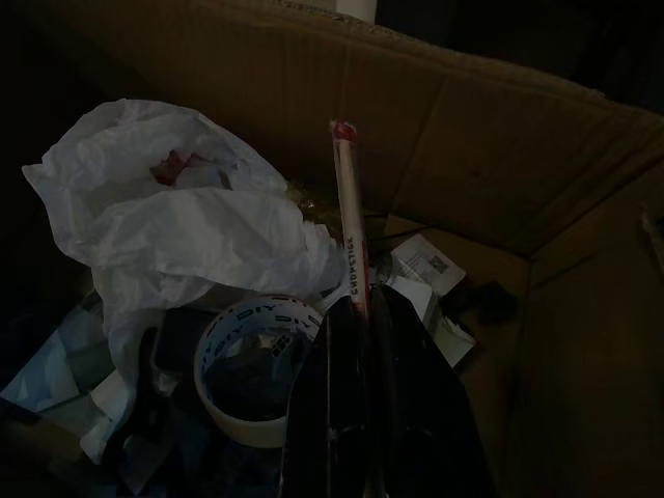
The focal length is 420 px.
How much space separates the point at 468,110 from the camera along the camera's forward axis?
23.7 centimetres

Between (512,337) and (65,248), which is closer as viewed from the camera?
(65,248)

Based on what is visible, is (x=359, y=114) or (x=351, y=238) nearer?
(x=351, y=238)

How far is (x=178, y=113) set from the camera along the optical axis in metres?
0.288

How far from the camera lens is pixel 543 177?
267 mm

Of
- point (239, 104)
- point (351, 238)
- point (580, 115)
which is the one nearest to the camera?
point (351, 238)

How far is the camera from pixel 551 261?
1.054ft

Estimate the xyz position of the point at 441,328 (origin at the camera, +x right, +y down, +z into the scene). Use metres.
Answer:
(0.083, 0.066, 0.323)

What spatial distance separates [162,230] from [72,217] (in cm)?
5.3

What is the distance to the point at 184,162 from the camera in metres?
0.285

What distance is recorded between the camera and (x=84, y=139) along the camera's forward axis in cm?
26.0

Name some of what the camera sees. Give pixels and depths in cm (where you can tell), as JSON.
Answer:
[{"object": "thin stick", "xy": [354, 243], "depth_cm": 10.4}, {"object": "tape roll", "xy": [254, 365]}]

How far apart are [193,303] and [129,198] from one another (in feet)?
0.249

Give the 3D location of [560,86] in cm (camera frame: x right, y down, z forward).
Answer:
(11.4, -7.8, 21.2)

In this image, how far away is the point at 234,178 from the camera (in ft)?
1.005

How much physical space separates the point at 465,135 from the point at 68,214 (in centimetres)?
23.6

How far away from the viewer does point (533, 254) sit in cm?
35.1

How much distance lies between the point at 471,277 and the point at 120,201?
267 mm
